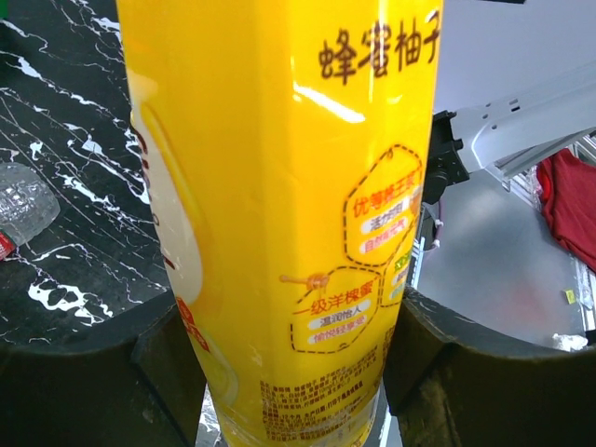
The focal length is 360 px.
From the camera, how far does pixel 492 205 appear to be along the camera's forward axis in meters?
0.694

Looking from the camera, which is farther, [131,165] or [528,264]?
[528,264]

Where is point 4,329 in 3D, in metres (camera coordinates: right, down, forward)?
(-0.230, 0.080, 0.280)

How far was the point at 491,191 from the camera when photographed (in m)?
0.715

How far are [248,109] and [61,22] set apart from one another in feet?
1.676

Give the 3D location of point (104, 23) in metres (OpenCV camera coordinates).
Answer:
(-0.245, -0.256, 0.452)

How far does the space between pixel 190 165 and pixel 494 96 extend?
31.25 inches

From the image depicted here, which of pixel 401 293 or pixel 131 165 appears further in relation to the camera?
pixel 131 165

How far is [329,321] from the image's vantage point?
76 mm

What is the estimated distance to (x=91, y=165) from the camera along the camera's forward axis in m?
0.368

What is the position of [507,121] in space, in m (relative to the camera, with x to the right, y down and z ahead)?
(0.222, -0.112, 0.383)

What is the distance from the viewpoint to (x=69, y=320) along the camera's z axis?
303mm

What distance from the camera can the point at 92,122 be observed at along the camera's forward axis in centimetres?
38.8

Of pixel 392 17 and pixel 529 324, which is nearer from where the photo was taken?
pixel 392 17

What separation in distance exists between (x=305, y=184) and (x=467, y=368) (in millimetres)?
46

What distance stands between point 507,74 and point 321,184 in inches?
30.01

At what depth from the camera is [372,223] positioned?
0.069 m

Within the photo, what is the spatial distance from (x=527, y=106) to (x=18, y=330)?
51.2cm

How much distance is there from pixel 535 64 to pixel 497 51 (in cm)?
7.2

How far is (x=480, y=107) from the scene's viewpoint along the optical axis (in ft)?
1.337

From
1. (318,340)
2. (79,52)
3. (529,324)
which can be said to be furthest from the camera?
(529,324)

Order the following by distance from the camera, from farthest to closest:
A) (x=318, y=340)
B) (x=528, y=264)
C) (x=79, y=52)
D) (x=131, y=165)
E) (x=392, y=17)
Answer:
1. (x=528, y=264)
2. (x=79, y=52)
3. (x=131, y=165)
4. (x=318, y=340)
5. (x=392, y=17)

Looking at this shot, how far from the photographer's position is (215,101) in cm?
5.5
